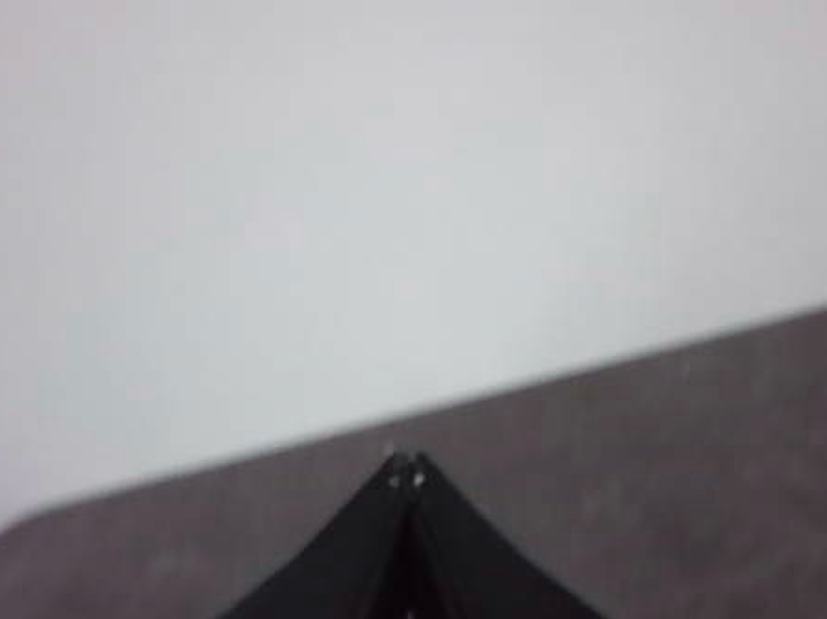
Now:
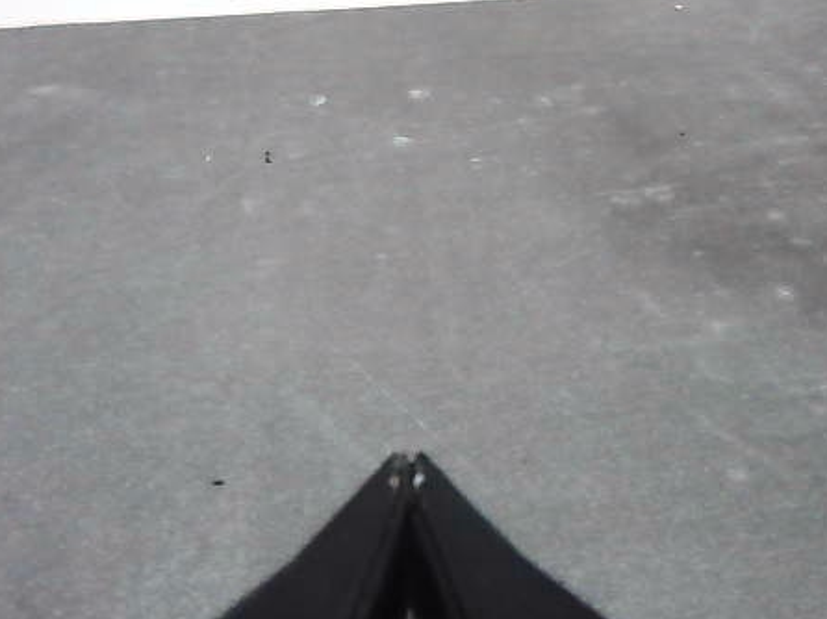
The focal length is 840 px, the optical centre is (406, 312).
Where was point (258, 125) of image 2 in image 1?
hidden
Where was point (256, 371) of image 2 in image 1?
out of view
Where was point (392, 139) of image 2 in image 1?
hidden
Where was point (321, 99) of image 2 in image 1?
hidden
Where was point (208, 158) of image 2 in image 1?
out of view
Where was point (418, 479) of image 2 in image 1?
on the gripper
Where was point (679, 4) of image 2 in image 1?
[686, 368]
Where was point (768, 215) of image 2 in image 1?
out of view
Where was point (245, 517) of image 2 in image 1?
out of view
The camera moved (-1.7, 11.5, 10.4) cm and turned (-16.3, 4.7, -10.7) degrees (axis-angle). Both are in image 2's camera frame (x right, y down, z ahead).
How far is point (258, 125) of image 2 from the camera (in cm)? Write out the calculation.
Same point in image 1: hidden, so can't triangulate
Depth ≈ 50.8 cm
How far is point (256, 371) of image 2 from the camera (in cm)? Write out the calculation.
Same point in image 1: out of view, so can't triangulate
Depth ≈ 32.0 cm
